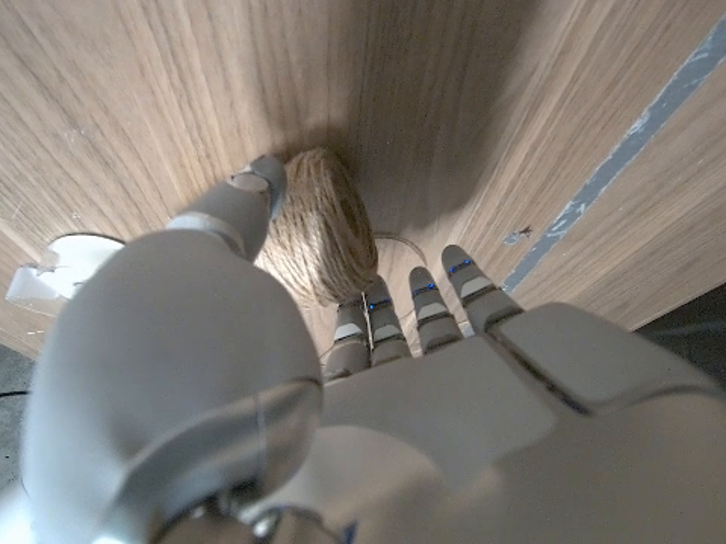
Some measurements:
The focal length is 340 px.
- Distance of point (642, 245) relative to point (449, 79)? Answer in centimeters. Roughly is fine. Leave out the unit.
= 25
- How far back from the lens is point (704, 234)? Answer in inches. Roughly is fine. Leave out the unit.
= 12
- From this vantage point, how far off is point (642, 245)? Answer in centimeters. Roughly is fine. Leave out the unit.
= 30
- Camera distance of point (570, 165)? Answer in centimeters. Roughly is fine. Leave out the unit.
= 21
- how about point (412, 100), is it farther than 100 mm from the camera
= yes
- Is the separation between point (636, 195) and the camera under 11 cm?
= no
